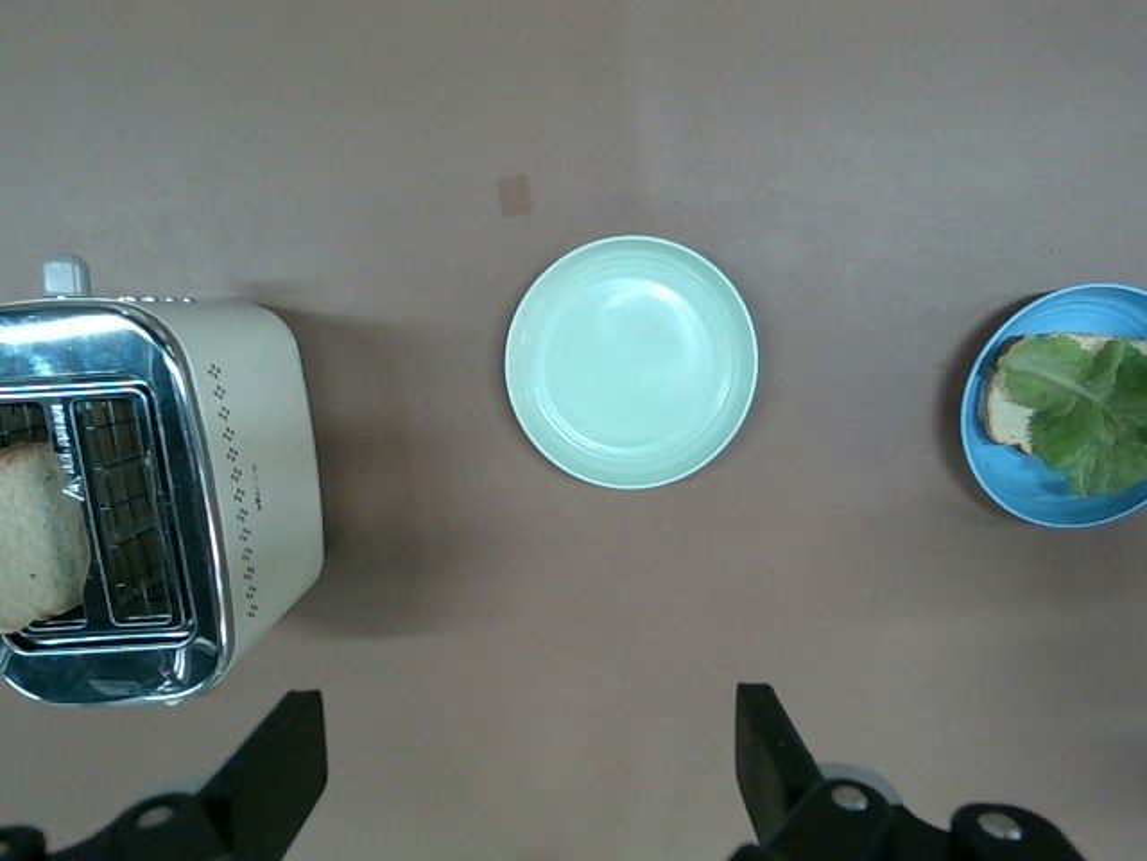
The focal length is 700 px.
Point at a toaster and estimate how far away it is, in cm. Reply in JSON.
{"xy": [165, 399], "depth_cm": 39.4}
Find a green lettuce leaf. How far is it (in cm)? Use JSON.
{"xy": [1085, 395], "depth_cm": 53.6}
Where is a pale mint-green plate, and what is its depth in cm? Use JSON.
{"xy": [631, 348], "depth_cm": 56.2}
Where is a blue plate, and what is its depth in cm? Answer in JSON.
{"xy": [1033, 492], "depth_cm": 58.1}
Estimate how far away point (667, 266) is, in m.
0.545
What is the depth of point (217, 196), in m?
0.547
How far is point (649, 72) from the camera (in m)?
0.531
